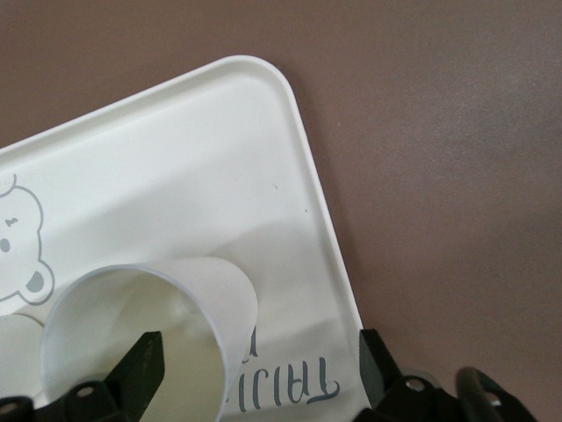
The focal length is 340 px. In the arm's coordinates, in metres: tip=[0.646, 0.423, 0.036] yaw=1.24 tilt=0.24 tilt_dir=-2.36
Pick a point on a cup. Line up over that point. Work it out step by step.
Cup: pixel (199, 301)
Where the gripper would land: (260, 336)
Gap right in the picture ≈ -0.012 m
Gap up in the picture ≈ 0.026 m
Picture right, in the arm's axes = (cos(yaw), sin(yaw)) = (cos(1.24), sin(1.24)) = (0.325, 0.946)
Picture up, in the arm's axes = (-sin(yaw), cos(yaw)) = (-0.946, 0.325)
Move = gap right × picture right + gap up × picture up = -0.012 × (0.325, 0.946) + 0.026 × (-0.946, 0.325) = (-0.028, -0.003) m
New position = tip + move = (0.646, 0.423) + (-0.028, -0.003) = (0.618, 0.420) m
Length of the move = √((-0.028)² + (-0.003)²) = 0.028 m
Already lined up (within 0.02 m)? 0.028 ≥ 0.02, so no
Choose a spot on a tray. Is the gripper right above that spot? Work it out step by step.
Tray: pixel (196, 166)
Where the gripper would land: (260, 336)
Gap right in the picture ≈ -0.048 m
Gap up in the picture ≈ 0.087 m
Picture right, in the arm's axes = (cos(yaw), sin(yaw)) = (cos(1.24), sin(1.24)) = (0.325, 0.946)
Picture up, in the arm's axes = (-sin(yaw), cos(yaw)) = (-0.946, 0.325)
Move = gap right × picture right + gap up × picture up = -0.048 × (0.325, 0.946) + 0.087 × (-0.946, 0.325) = (-0.098, -0.017) m
New position = tip + move = (0.646, 0.423) + (-0.098, -0.017) = (0.548, 0.406) m
Length of the move = √((-0.098)² + (-0.017)²) = 0.099 m
Lined up (within 0.02 m)? 0.099 ≥ 0.02, so no
